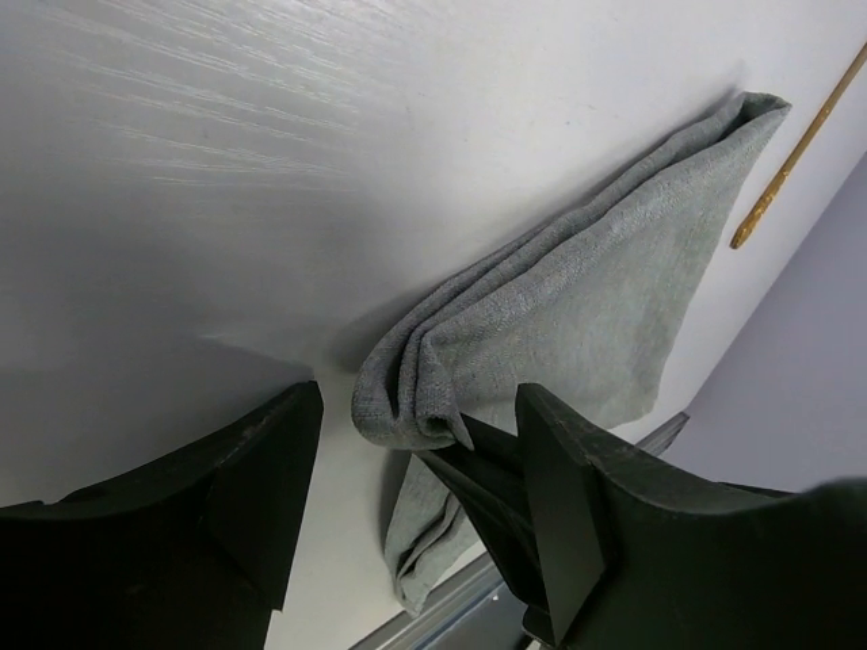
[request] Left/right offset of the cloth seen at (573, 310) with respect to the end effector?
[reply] 2.5 in to the right
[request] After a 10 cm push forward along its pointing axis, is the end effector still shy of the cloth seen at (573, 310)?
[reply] no
